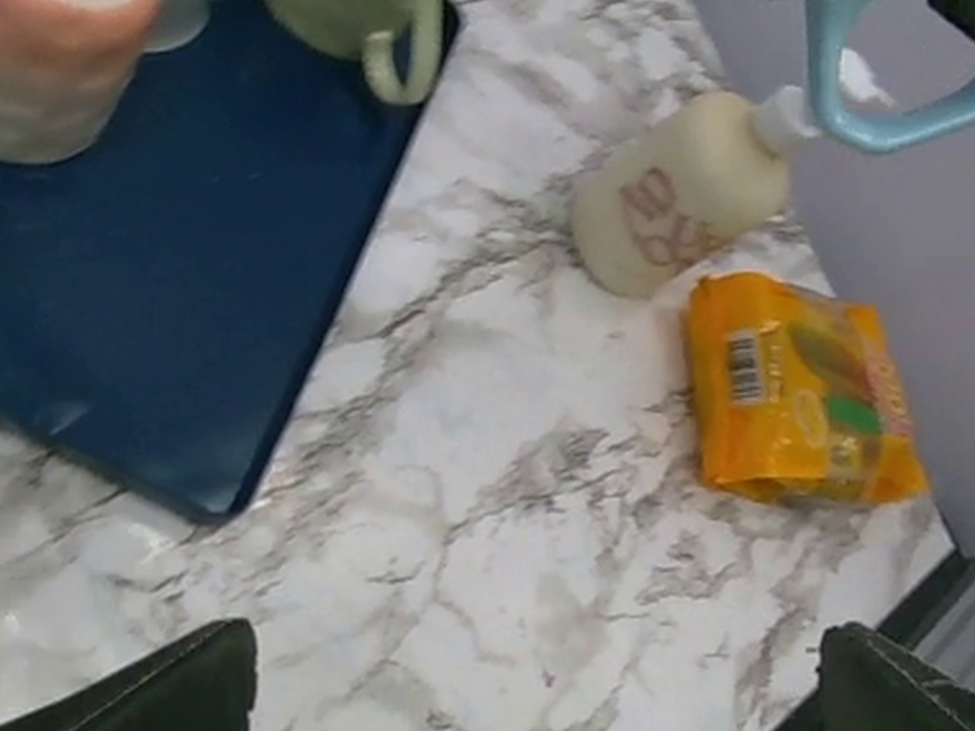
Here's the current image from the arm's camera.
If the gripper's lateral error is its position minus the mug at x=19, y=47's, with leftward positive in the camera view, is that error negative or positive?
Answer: negative
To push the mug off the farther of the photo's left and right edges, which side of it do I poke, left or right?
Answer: left
